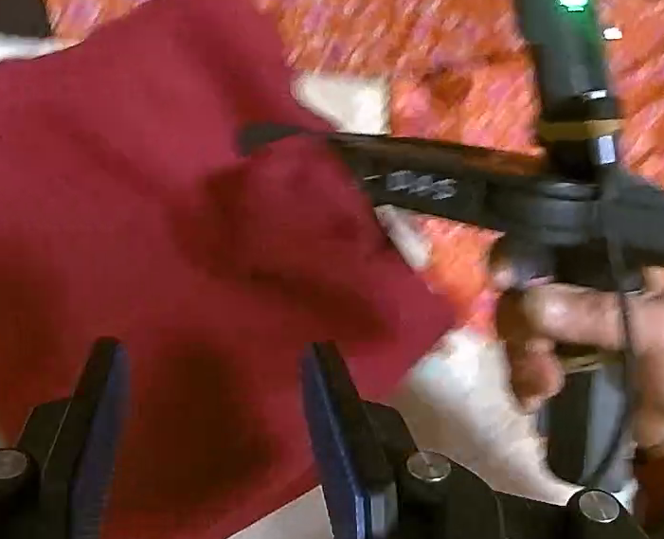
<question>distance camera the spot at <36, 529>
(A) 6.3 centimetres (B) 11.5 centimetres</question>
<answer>(A)</answer>
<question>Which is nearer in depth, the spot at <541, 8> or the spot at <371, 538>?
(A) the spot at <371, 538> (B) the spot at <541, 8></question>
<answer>(A)</answer>
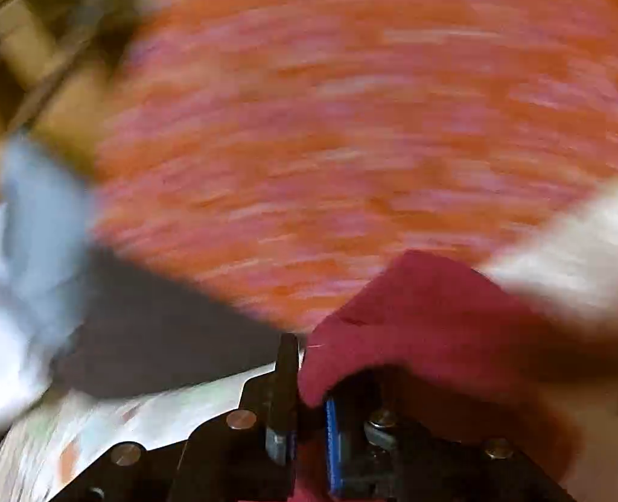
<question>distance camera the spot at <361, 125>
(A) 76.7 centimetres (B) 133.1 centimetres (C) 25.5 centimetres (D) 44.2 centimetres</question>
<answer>(C)</answer>
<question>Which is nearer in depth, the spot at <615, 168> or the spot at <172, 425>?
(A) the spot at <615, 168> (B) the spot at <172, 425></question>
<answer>(A)</answer>
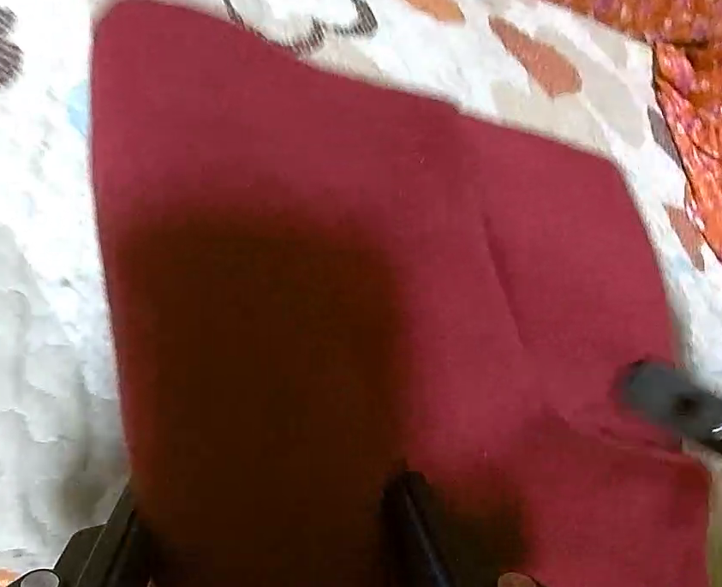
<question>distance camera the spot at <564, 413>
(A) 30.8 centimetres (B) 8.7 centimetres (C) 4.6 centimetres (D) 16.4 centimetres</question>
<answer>(D)</answer>
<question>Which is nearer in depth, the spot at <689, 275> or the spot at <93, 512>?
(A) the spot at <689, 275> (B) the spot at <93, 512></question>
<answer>(B)</answer>
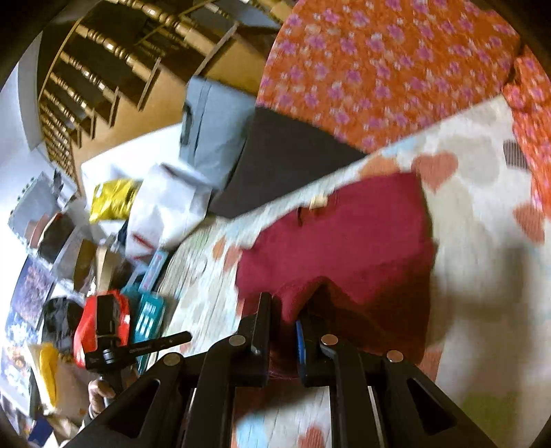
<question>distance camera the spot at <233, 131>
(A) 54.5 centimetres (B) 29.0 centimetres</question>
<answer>(A)</answer>
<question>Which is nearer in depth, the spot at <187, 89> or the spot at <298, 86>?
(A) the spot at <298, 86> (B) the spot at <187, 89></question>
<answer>(A)</answer>
